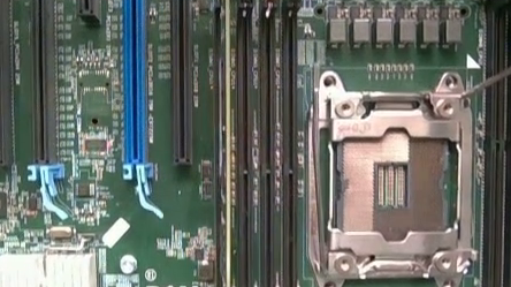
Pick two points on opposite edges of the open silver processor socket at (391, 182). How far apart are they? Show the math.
Real span ≈ 8.3 cm
Edge pixels: (391, 93), (391, 278)
Apparent span = 278 - 93 = 185 px
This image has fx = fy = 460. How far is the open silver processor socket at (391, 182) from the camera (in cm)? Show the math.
Depth = focal length · real span / apparent span = 460 · 8.3 / 185 = 20.6 cm
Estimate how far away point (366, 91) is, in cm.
20.7
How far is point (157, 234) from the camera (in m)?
0.208
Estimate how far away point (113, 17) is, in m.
0.205
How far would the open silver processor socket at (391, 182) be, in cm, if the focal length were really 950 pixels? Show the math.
Depth = focal length · real span / apparent span = 950 · 8.3 / 185 = 42.6 cm
